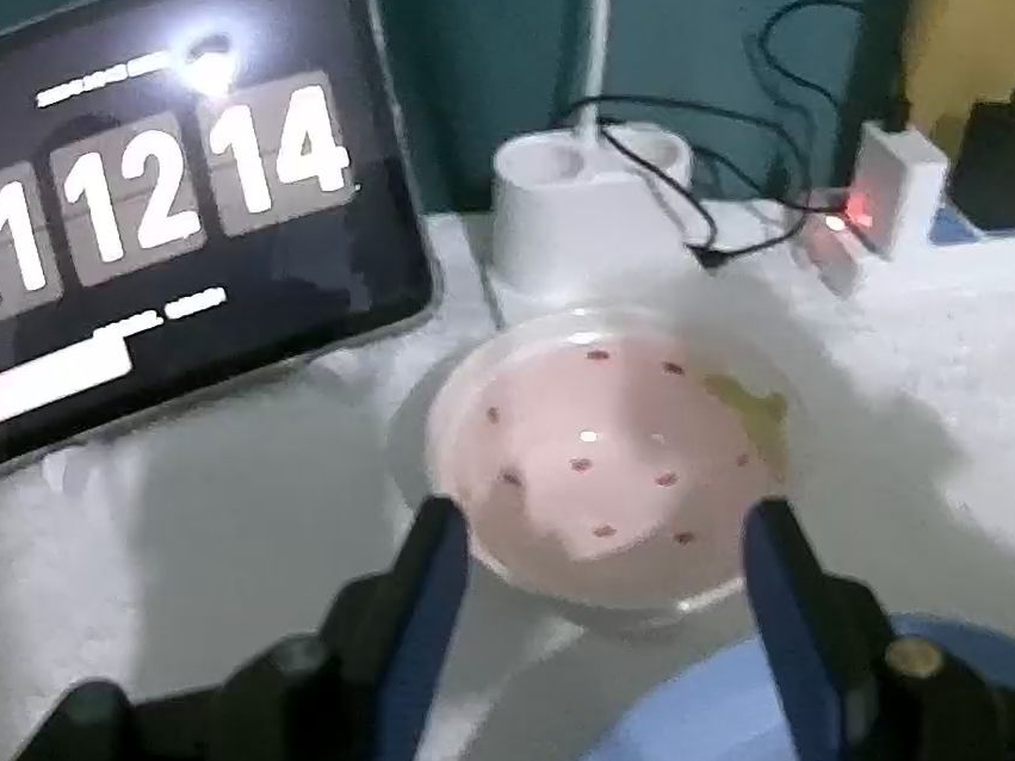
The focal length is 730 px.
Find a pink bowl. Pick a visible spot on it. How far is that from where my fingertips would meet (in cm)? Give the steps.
Where the fingertips would meet: at (595, 525), depth ≈ 13.1 cm
Pink bowl: at (606, 451), depth ≈ 27.1 cm
Ahead = object depth - fingertip depth = 27.1 - 13.1 = 14.0 cm
Right of the fingertips ≈ 0.4 cm
Down from the fingertips ≈ 0.9 cm
Distance = √(ahead² + right² + down²) = √(14.0² + 0.4² + 0.9²) = 14.0 cm
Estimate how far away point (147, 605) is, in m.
0.213
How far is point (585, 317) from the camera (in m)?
0.262
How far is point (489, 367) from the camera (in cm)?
24.5
